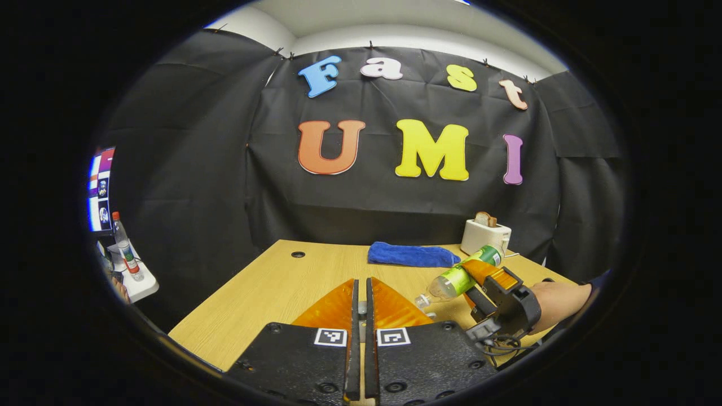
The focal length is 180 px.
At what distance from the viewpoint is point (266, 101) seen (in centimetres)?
71.4

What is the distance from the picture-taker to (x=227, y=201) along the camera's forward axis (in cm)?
64.2

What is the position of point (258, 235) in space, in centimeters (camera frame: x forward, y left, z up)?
(78.6, 51.1, -16.3)

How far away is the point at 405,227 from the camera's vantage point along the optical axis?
736 mm

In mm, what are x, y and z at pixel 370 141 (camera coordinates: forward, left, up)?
(733, -44, 324)

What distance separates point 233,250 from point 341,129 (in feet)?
2.640

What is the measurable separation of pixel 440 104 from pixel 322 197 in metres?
0.754

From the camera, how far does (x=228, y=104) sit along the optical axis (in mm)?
530

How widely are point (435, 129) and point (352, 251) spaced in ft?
2.278

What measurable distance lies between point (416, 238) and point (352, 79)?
0.961 metres

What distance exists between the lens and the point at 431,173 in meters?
0.709

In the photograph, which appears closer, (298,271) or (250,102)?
(298,271)

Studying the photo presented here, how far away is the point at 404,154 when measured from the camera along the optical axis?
0.718 m

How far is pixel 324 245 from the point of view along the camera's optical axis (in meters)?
0.741

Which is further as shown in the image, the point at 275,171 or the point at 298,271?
the point at 275,171

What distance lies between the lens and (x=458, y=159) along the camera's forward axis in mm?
686

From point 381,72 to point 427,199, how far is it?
31.45 inches

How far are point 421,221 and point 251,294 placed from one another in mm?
674

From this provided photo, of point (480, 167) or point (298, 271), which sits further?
point (480, 167)

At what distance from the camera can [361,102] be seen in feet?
2.407

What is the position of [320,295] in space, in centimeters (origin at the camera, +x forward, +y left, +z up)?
(38.5, 9.9, -24.6)
